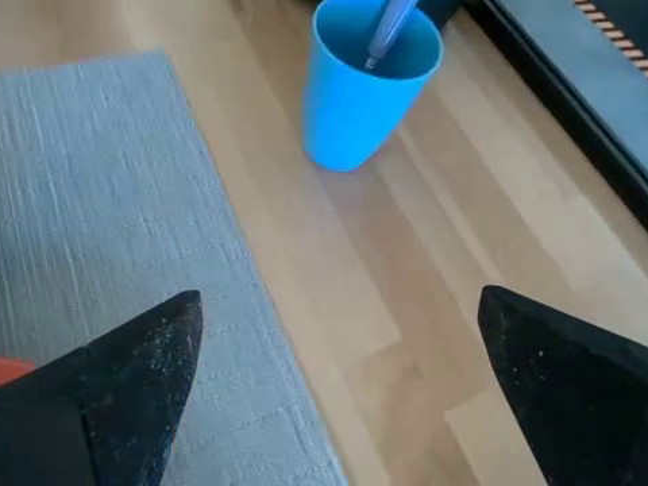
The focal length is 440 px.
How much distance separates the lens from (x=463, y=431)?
27.2 centimetres

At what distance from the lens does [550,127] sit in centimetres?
41.2

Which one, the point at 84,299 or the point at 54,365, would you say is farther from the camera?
the point at 84,299

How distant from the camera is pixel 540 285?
333mm

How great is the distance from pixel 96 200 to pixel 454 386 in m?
0.264

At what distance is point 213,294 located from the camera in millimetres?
273

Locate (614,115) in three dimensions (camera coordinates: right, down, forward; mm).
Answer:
(263, -116, 412)

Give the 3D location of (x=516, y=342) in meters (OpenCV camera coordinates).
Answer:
(0.040, 0.021, 0.093)

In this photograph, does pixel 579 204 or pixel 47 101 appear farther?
pixel 579 204

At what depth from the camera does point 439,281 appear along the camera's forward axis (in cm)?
31.6

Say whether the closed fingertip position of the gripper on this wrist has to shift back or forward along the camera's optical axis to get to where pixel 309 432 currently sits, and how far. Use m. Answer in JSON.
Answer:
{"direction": "forward", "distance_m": 0.141}

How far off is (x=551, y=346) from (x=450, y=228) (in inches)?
10.33

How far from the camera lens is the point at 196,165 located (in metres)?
0.311

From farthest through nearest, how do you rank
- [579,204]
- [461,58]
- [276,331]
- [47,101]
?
[461,58], [579,204], [47,101], [276,331]

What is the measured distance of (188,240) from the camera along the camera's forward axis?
284 mm

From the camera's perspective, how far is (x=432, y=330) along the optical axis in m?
0.298

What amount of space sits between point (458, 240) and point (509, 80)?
199 millimetres

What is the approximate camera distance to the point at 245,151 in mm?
327

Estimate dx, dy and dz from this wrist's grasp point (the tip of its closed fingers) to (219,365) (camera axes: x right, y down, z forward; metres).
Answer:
(-0.065, 0.054, 0.145)

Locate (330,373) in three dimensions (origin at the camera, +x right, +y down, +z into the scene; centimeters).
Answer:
(0.3, 8.0, 26.9)

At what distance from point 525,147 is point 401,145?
11.7 cm

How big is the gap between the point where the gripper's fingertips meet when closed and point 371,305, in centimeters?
19.0

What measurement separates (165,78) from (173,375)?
0.317 meters

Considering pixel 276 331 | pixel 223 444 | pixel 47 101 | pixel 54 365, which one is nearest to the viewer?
pixel 54 365

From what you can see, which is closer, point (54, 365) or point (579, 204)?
point (54, 365)

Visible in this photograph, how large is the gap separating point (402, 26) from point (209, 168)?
0.161 meters

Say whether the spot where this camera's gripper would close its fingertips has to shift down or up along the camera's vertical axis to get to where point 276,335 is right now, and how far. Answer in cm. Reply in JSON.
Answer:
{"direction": "down", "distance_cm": 3.9}
